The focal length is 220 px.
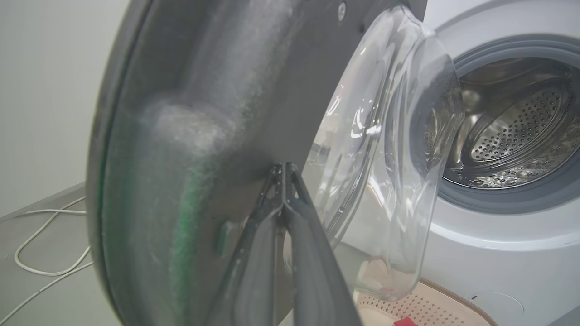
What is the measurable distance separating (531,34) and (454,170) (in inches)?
11.11

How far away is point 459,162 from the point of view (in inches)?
19.12

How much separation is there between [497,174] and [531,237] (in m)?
0.15

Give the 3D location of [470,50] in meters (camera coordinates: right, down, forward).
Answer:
(0.322, -0.187, 0.378)

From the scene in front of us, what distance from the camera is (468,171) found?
1.581ft

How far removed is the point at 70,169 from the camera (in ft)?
2.36

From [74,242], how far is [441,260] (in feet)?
3.40

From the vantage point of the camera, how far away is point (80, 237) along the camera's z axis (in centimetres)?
66.3

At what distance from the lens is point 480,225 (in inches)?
18.85

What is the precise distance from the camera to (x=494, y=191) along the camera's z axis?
1.534 feet

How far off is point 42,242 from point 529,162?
4.143ft

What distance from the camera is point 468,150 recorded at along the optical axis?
1.537ft

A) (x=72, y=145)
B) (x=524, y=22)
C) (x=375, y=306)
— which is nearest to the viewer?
(x=524, y=22)

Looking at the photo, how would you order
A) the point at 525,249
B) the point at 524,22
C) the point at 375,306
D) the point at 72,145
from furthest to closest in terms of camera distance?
1. the point at 72,145
2. the point at 375,306
3. the point at 525,249
4. the point at 524,22

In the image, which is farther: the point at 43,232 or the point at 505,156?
the point at 43,232

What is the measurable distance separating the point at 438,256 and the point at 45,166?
3.824 ft

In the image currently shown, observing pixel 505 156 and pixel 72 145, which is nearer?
pixel 505 156

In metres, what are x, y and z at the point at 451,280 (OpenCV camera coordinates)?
(0.423, 0.322, 0.556)

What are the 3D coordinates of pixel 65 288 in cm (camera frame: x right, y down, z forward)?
(-56.4, 33.7, 53.3)

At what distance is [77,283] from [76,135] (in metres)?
0.44

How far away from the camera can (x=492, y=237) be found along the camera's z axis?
474 mm

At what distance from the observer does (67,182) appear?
0.73 metres
